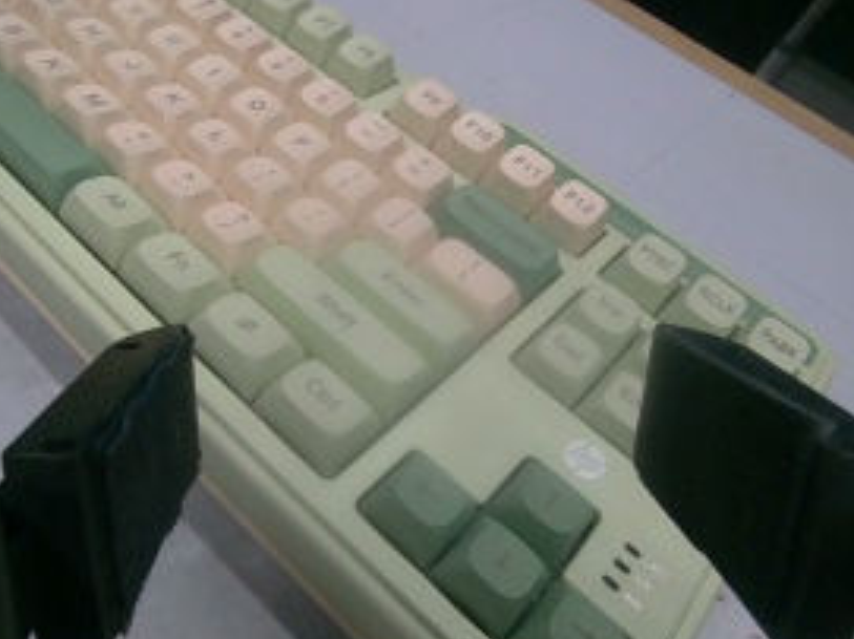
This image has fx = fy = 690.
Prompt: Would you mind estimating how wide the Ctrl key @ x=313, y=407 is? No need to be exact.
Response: roughly 2 cm

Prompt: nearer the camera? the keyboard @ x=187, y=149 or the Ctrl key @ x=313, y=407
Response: the Ctrl key

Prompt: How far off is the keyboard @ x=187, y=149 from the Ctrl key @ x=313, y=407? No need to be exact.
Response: roughly 9 cm

